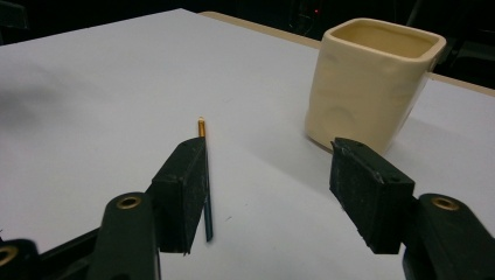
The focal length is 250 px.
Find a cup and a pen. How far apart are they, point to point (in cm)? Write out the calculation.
Cup: at (378, 55), depth ~ 18.1 cm
Pen: at (208, 223), depth ~ 19.3 cm
Difference across the image ~ 17.5 cm
Depth difference = 19.3 - 18.1 = 1.2 cm
Total distance = sqrt(difference across the image**2 + depth difference**2) = sqrt(17.5**2 + 1.2**2) = 17.5 cm
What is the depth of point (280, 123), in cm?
29.9
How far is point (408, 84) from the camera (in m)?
0.18
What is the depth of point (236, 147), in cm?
26.3
